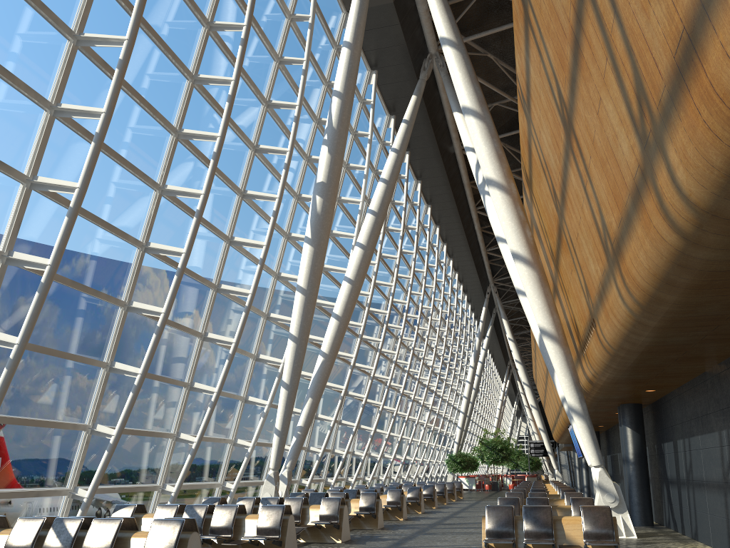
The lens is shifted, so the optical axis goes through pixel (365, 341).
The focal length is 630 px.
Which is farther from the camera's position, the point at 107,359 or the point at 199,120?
the point at 199,120

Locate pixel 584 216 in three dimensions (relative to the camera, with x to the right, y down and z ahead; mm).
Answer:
(2847, -1631, 8162)

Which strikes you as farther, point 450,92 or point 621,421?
point 450,92

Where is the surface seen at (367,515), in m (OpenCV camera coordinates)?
(0.06, 4.28, 15.53)

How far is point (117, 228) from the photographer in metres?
10.6

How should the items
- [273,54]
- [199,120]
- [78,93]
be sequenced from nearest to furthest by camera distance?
[78,93], [199,120], [273,54]

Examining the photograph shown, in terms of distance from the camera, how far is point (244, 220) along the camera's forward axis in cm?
1465

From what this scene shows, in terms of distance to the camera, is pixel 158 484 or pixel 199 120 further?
pixel 158 484

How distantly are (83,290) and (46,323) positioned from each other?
81 cm

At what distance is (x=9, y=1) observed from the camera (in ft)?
26.6

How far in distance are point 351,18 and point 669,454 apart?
1228 cm

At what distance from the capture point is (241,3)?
12813 mm

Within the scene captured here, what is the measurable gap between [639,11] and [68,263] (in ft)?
28.4

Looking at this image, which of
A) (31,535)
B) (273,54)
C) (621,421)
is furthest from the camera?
(621,421)

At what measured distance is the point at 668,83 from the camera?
4.08 metres

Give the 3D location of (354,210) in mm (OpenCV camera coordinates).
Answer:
(-352, -4477, 21425)

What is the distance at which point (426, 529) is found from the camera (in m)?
15.1

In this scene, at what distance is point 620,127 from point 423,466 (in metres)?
39.3

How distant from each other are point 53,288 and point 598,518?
28.8ft

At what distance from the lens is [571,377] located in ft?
43.3

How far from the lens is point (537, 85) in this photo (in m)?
8.45

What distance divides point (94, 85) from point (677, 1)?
8.76 metres

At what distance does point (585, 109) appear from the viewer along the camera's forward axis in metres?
6.37
